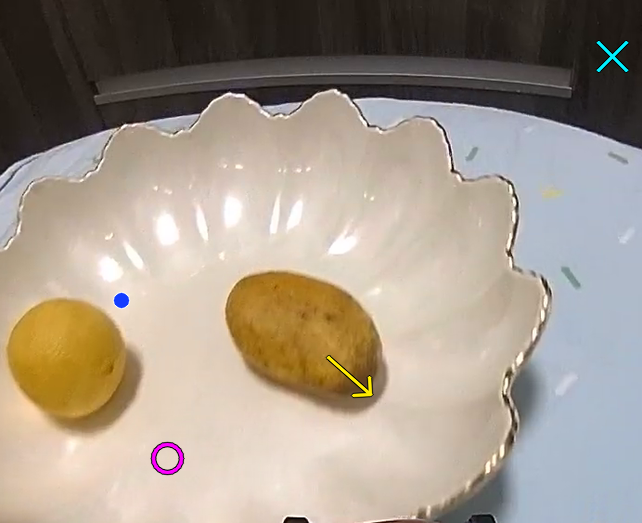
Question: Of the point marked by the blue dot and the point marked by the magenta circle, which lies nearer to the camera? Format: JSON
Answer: {"estimate": "point marked by the magenta circle"}

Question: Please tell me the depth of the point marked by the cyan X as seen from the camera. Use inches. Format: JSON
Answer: {"estimate_in": 20.9}

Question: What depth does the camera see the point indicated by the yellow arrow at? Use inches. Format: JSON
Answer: {"estimate_in": 9.7}

